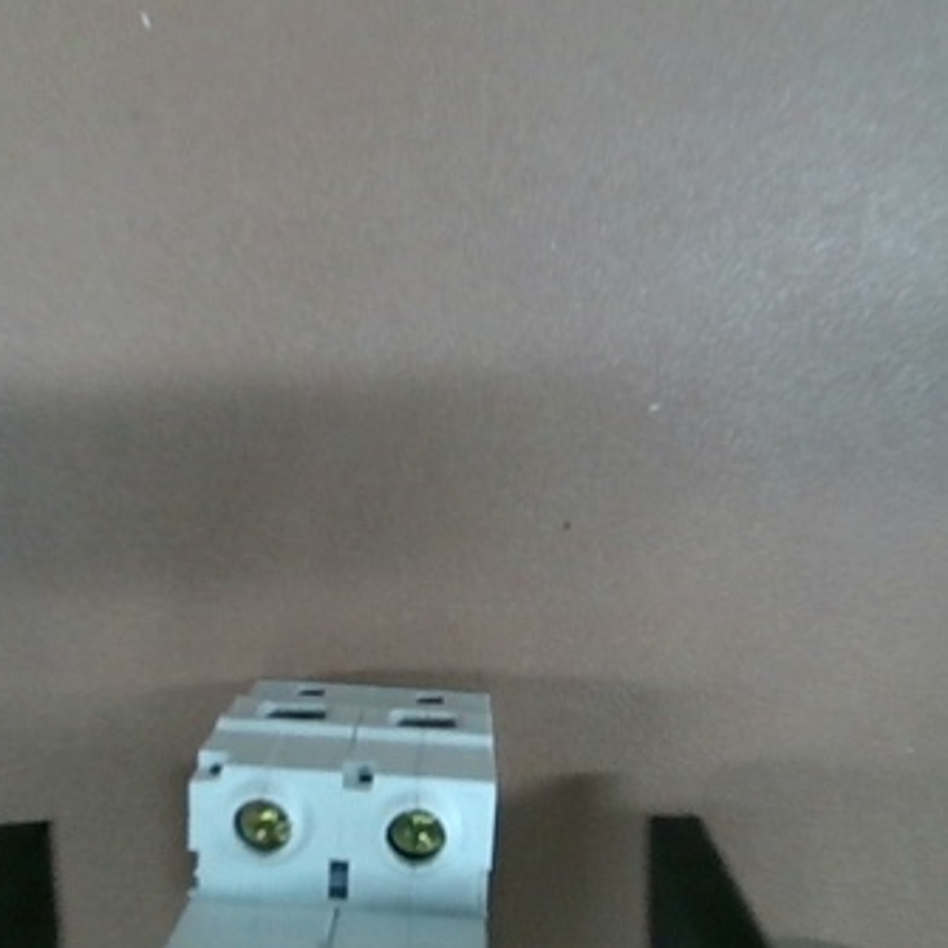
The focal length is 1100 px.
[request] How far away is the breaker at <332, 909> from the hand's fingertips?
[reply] about 33 millimeters
